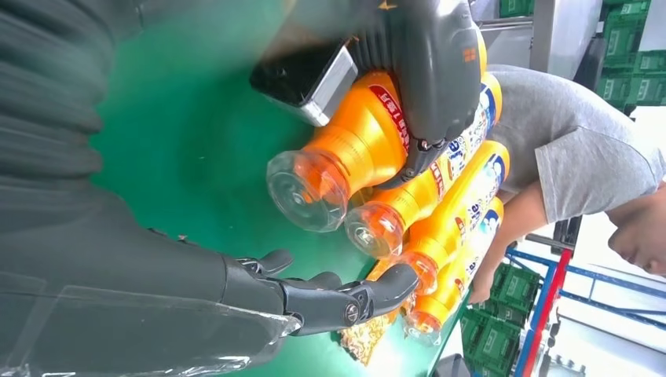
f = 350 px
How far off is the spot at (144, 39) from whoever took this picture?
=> Roughly 215 millimeters.
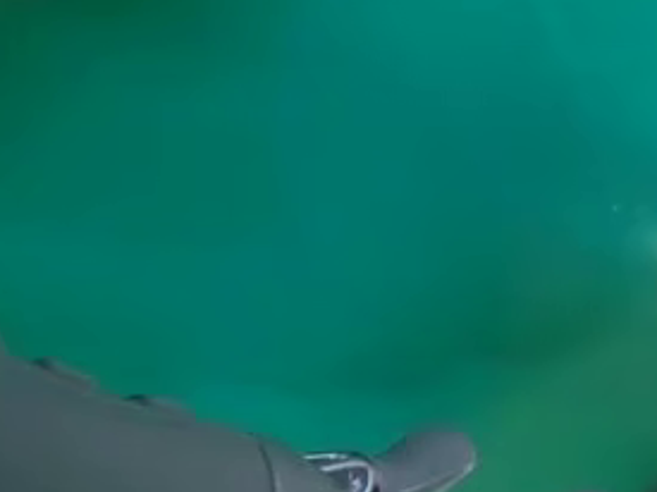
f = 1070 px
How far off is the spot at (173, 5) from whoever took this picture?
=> Roughly 189 millimeters.
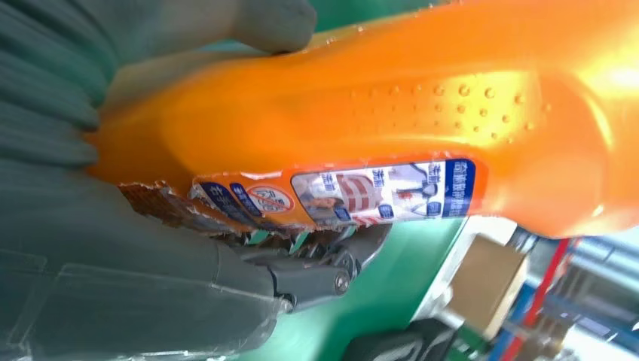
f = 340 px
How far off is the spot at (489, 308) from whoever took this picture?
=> Roughly 806 millimeters.
